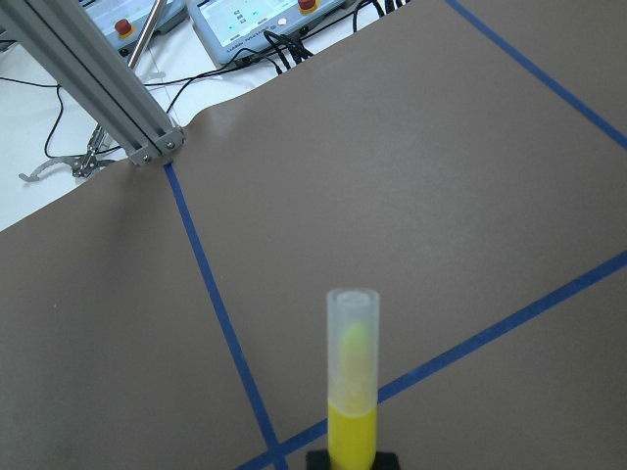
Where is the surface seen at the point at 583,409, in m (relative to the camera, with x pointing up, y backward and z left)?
(-0.124, -0.315, -0.189)

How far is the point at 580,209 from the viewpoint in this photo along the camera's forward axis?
0.384 metres

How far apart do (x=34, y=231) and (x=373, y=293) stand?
0.434 meters

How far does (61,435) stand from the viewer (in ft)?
1.369

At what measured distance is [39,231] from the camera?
1.825 feet

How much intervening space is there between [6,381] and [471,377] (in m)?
0.456

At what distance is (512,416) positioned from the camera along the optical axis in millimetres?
326

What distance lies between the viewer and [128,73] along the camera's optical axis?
473mm

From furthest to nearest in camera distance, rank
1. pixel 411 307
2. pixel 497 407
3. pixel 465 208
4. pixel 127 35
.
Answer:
pixel 127 35 > pixel 465 208 > pixel 411 307 > pixel 497 407

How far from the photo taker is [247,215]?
0.480 meters

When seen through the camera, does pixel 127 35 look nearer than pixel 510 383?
No

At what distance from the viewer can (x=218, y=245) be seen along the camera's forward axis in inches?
18.57

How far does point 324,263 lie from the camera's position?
1.401ft

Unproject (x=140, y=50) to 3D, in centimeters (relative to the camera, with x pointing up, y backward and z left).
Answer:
(31.7, -78.1, 30.0)

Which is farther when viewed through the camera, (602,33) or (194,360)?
(602,33)

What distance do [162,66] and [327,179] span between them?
528mm

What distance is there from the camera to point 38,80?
92.5 centimetres

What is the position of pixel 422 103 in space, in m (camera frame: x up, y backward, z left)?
(0.140, -0.487, -0.117)

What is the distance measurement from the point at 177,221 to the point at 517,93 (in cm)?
38.4

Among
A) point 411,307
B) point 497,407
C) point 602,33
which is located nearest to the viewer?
point 497,407

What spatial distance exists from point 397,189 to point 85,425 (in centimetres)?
36.7

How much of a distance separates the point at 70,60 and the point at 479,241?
0.422 metres
